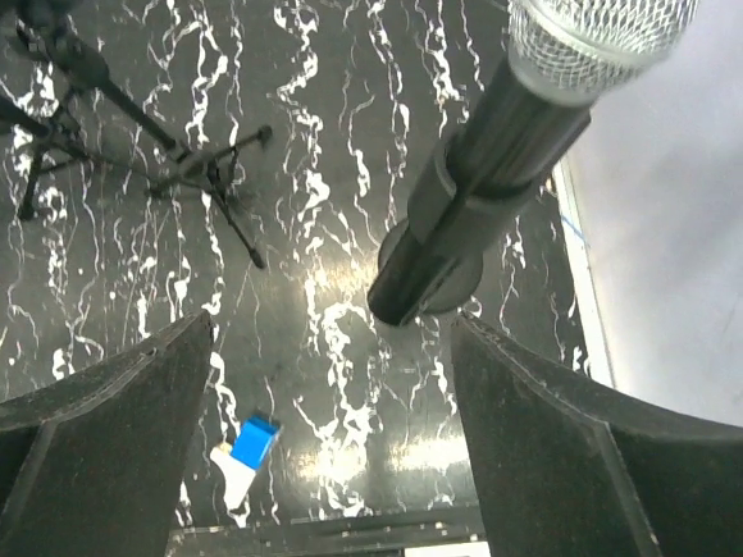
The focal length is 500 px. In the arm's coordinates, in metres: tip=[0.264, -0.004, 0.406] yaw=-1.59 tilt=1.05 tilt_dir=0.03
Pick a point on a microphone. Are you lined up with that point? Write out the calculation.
Microphone: at (598, 10)
Spot straight below the gripper: (365, 343)
Gap right in the image ~ 0.074 m
Gap up in the image ~ 0.080 m
Image right, in the arm's axes = (cos(yaw), sin(yaw)) = (cos(-1.59), sin(-1.59)) = (-0.019, -1.000)
Image up, in the arm's axes = (-sin(yaw), cos(yaw)) = (1.000, -0.019)
Move = gap right * image right + gap up * image up = 0.074 * (-0.019, -1.000) + 0.080 * (1.000, -0.019) = (0.079, -0.076) m
Target = tip + move = (0.264, -0.004) + (0.079, -0.076) = (0.343, -0.080) m
Length of the move = sqrt(0.079**2 + (-0.076)**2) = 0.110 m
Lined up (within 0.02 m)? 0.110 >= 0.02, so no
